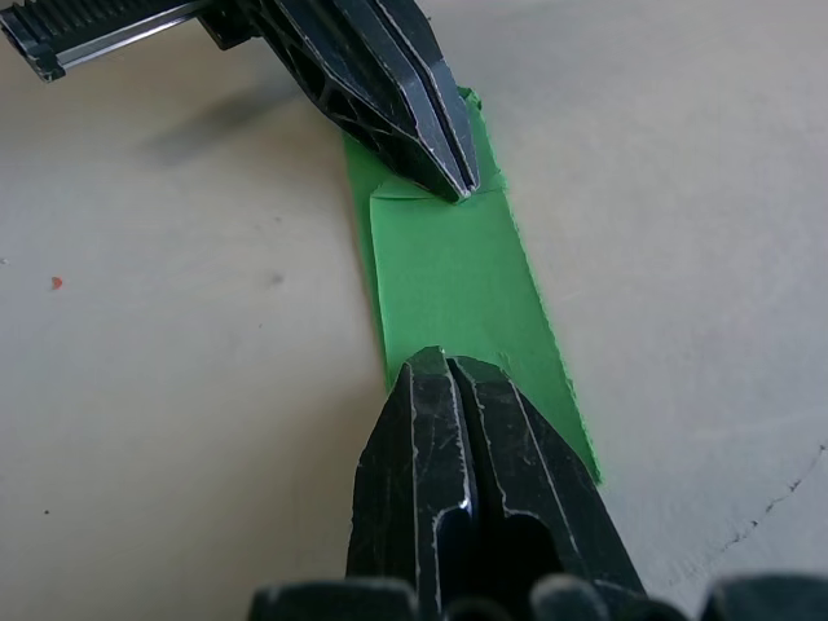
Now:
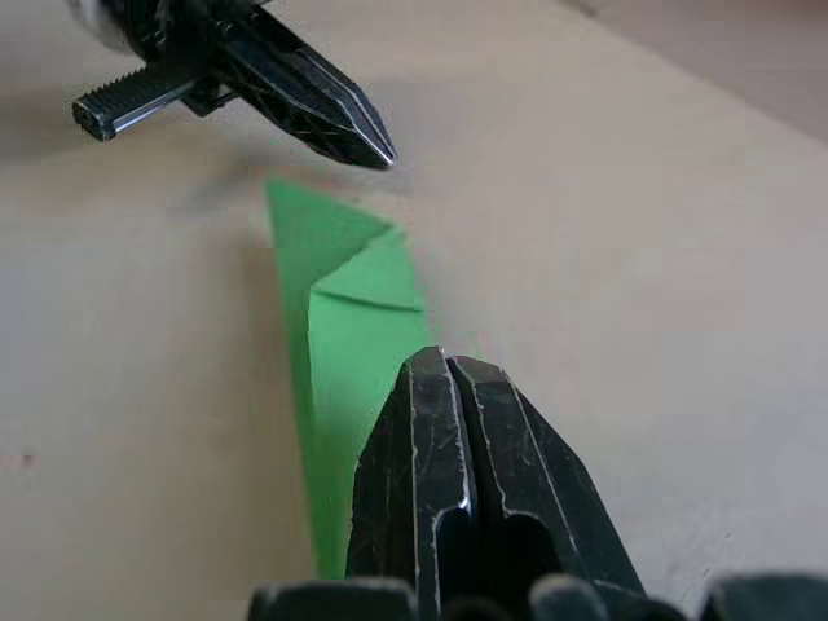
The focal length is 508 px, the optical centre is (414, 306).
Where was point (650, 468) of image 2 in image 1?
[794, 365]
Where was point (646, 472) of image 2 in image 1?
[789, 369]
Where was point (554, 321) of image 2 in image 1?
[669, 181]
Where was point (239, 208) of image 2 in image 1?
hidden
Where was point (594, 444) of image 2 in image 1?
[722, 331]
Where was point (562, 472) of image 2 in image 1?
on the gripper
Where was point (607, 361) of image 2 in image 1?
[737, 233]
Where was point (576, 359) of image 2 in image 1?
[698, 228]
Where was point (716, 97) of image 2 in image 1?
out of view
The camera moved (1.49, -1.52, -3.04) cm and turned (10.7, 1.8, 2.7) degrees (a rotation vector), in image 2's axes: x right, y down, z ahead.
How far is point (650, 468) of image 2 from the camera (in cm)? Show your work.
Same point in image 1: (794, 365)
Lens distortion: small
With the camera's turn undone = (794, 365) rotated by (-10.7, -1.8, -2.7) degrees = (787, 444)
Parallax in x = 787 - 650 = 137 px
Pixels from centre = 787 - 414 = 373 px
Depth = (focal length * move right - pixels from centre * move ahead) / parallax = (508 * 1.49 - 373 * (-3.04)) / 137 = (756.92 - (-1133.92)) / 137 = 1890.84 / 137 = 13.8 cm
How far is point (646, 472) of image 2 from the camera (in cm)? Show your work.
Same point in image 1: (789, 369)
Lens distortion: small
With the camera's turn undone = (789, 369) rotated by (-10.7, -1.8, -2.7) degrees = (783, 448)
Parallax in x = 783 - 646 = 137 px
Pixels from centre = 783 - 414 = 369 px
Depth = (focal length * move right - pixels from centre * move ahead) / parallax = (508 * 1.49 - 369 * (-3.04)) / 137 = (756.92 - (-1121.76)) / 137 = 1878.68 / 137 = 13.7 cm
